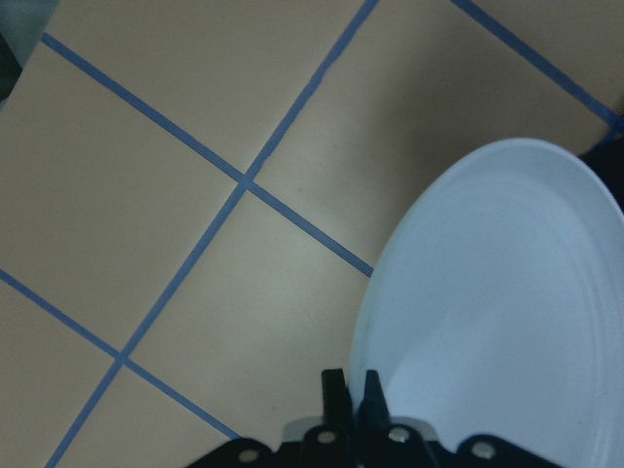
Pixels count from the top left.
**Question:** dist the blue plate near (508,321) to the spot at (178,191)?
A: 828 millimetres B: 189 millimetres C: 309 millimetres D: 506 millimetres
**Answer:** C

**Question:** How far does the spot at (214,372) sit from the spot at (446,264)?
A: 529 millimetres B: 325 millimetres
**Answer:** B

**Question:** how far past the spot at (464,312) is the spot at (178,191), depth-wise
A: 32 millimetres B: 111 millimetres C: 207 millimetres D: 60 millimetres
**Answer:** C

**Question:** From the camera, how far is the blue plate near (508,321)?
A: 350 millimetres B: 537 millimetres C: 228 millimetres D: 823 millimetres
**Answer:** C

